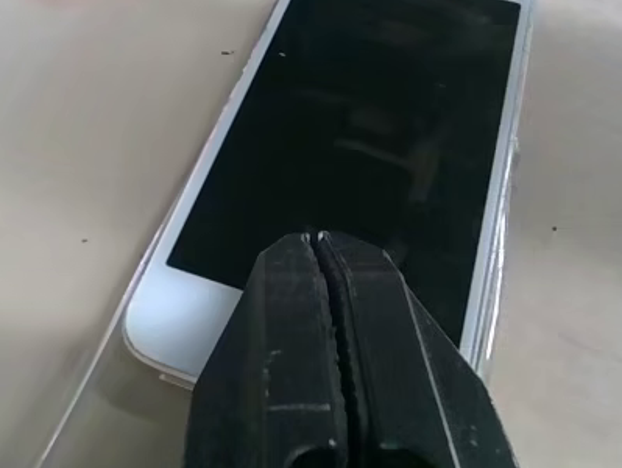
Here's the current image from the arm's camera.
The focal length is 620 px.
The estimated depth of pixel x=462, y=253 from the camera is 111 millimetres.
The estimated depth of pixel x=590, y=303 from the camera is 114 millimetres.
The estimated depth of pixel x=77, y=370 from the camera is 95 millimetres.
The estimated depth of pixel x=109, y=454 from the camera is 92 millimetres.
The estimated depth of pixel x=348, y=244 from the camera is 93 millimetres.
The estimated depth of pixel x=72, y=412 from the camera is 94 millimetres.
